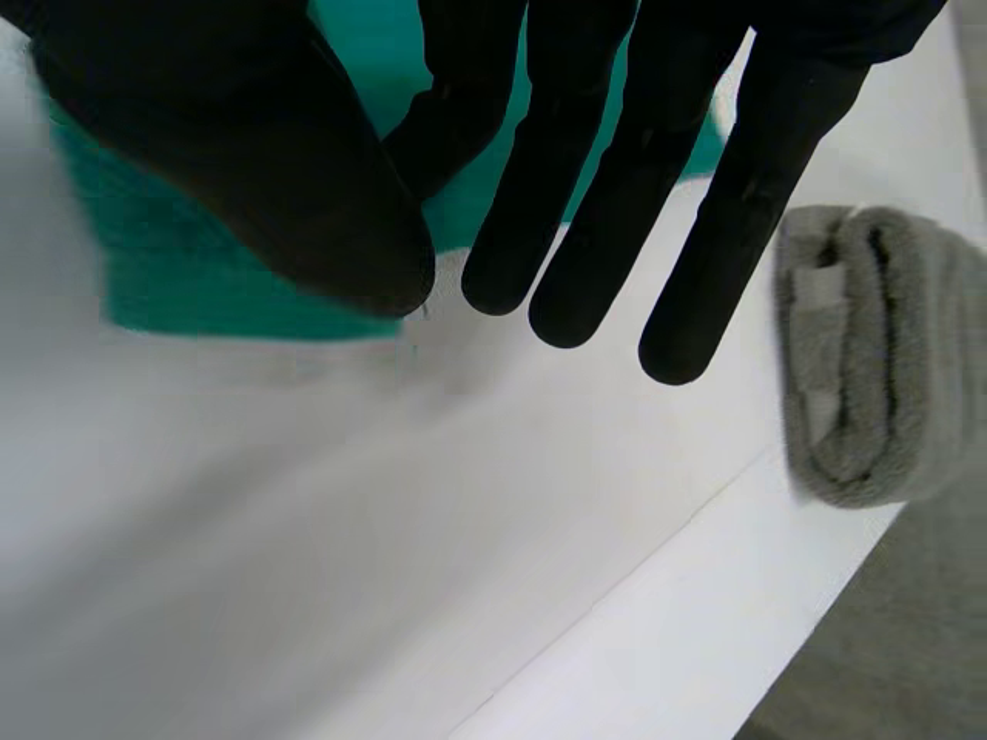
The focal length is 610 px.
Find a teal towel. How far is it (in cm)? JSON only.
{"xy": [179, 276], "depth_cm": 17.9}
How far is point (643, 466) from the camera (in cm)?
29.4
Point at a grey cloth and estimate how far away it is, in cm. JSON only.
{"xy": [882, 289], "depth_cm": 33.2}
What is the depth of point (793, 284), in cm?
35.0
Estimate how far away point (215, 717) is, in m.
0.182
